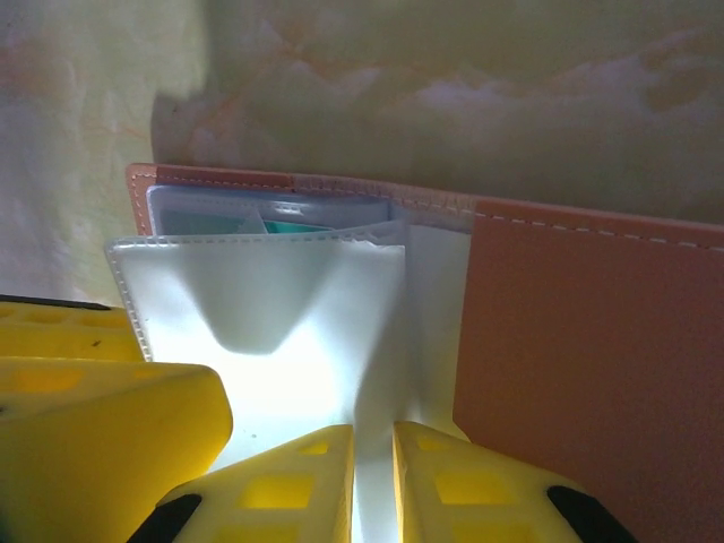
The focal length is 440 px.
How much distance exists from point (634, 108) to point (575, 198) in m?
0.015

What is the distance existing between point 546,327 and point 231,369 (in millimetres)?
72

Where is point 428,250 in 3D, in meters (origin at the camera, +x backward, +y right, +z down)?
(-0.084, 0.012, -0.004)

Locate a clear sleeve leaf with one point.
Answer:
(261, 307)

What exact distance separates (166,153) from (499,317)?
0.098 meters

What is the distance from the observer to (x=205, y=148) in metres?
0.111

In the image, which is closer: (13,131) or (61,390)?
(61,390)

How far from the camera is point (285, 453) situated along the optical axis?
0.077 metres

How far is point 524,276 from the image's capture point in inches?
2.97

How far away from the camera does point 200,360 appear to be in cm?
10.6

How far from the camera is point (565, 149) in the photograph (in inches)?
2.70

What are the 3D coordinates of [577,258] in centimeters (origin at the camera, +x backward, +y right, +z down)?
(-7.0, 3.4, -0.2)

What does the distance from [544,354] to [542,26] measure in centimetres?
5.3

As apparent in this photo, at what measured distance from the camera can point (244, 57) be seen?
9.6 cm

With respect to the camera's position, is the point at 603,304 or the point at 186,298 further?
the point at 186,298

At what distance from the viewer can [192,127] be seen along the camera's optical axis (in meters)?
0.112

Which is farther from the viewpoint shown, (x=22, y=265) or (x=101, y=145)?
(x=22, y=265)

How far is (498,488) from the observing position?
0.069 metres
